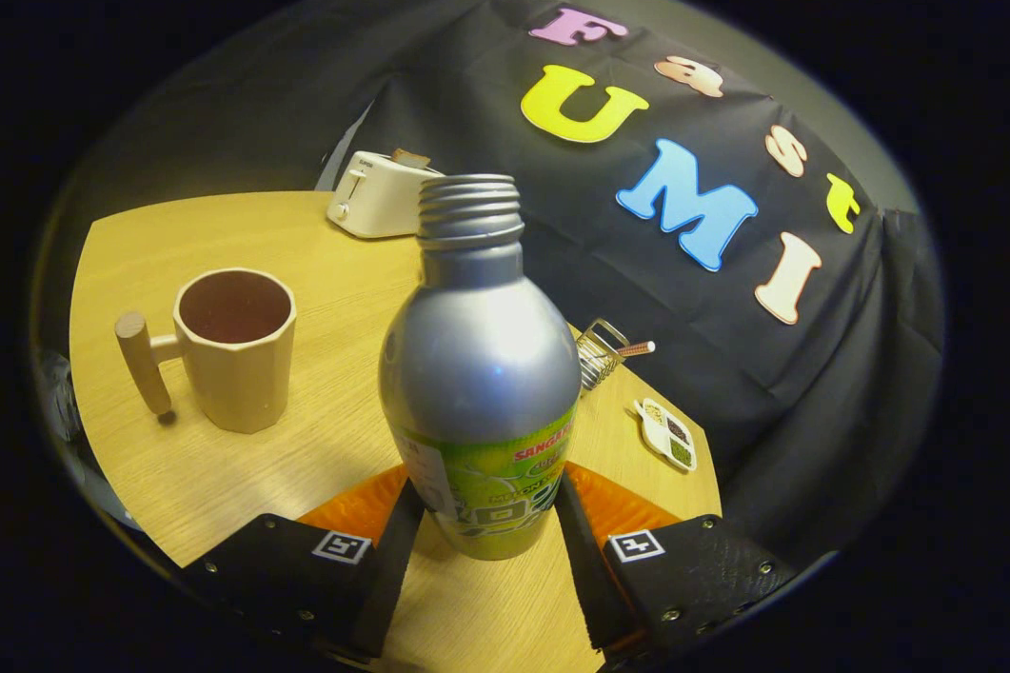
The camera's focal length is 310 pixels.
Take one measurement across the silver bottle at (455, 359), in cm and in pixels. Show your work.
Actual size ~ 5.7 cm
Opposite edges: (384, 344), (581, 386)
Size in pixels = sqrt((581 - 384)**2 + (386 - 344)**2) = 201 px
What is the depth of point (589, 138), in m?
0.597
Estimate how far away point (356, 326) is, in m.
0.336
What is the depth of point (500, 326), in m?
0.075
